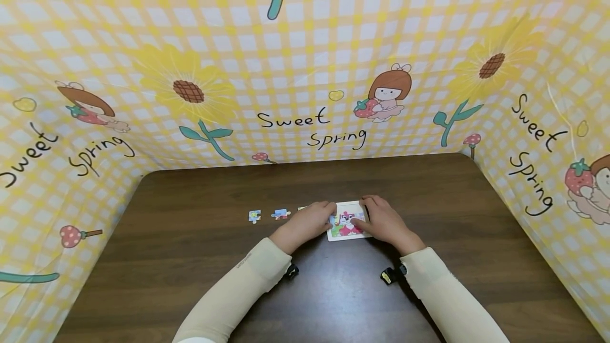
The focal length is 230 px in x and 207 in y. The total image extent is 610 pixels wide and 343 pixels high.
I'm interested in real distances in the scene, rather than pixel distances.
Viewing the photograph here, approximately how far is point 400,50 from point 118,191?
2.625 feet

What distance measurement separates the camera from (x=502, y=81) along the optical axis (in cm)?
53.6

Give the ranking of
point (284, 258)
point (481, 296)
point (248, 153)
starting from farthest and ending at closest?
1. point (248, 153)
2. point (481, 296)
3. point (284, 258)

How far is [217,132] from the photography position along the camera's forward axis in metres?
0.571

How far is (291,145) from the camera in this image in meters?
0.622

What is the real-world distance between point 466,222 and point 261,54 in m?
0.617

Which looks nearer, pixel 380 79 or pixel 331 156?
pixel 380 79

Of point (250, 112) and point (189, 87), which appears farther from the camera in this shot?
point (250, 112)

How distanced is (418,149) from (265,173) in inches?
18.47

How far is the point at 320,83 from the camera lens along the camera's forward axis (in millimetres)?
454

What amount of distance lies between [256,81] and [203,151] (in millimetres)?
307

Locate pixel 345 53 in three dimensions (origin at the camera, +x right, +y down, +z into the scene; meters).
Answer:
(0.054, -0.232, 0.410)

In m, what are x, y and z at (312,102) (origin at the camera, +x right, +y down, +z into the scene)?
(-0.004, -0.162, 0.493)

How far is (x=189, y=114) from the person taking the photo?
1.701 ft

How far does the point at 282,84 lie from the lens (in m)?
0.440

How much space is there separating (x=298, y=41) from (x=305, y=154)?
1.148ft

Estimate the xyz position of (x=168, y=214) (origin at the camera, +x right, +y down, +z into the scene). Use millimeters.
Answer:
(-379, 123, 601)

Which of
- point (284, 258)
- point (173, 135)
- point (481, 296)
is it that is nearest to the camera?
point (284, 258)

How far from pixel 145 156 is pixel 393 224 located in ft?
2.275

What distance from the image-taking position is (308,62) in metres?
0.414

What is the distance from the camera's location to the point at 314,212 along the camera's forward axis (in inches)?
19.33

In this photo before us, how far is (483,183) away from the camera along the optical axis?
64.6cm

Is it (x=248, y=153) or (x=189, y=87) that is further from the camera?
(x=248, y=153)
